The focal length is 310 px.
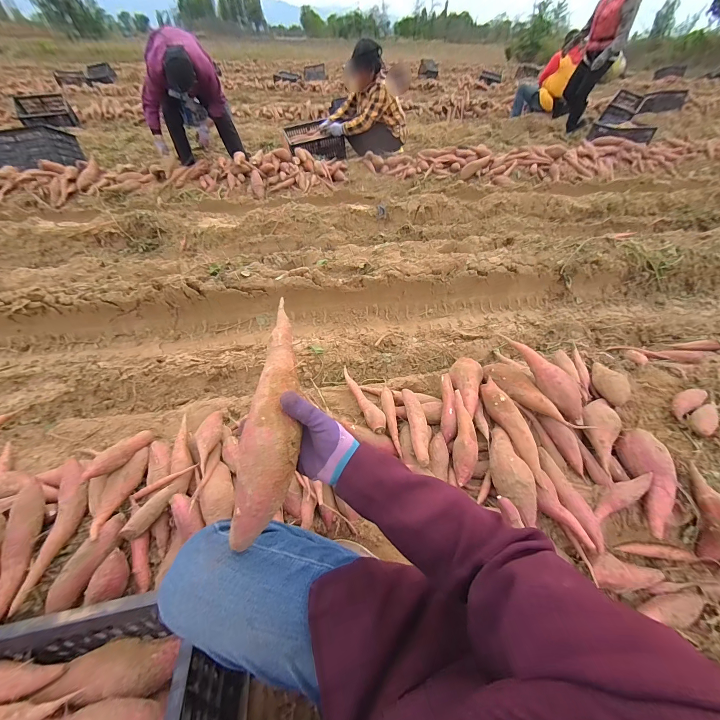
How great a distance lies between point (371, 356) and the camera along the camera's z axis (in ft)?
3.621

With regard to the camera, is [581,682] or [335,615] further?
[335,615]

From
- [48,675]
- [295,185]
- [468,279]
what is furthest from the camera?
[295,185]

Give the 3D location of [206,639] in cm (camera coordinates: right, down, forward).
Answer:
(-15.9, 29.0, 32.0)

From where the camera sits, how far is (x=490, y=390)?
0.860m

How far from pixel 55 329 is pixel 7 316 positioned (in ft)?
0.483

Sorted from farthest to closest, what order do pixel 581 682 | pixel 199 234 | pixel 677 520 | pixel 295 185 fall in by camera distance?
pixel 295 185
pixel 199 234
pixel 677 520
pixel 581 682

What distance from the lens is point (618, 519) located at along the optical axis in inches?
28.02

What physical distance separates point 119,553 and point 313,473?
1.730 feet

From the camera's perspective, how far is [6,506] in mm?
628

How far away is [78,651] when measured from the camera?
46.2 centimetres

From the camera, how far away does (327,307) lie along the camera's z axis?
4.370ft

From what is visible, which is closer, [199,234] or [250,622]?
[250,622]

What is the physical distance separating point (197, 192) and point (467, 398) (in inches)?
99.11

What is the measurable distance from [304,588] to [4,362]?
146.0 cm

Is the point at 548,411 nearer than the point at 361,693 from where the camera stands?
No

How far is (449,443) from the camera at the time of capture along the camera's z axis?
2.663 feet

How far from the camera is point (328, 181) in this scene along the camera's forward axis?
2.445 metres

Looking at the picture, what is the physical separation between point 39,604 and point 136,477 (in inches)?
9.69

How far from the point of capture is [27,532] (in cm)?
61.3

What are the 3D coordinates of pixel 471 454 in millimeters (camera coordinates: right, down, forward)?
(272, 231, 753)

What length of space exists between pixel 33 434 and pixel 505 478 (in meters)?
1.348

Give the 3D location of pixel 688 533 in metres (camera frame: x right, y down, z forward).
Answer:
(0.783, 0.413, 0.735)
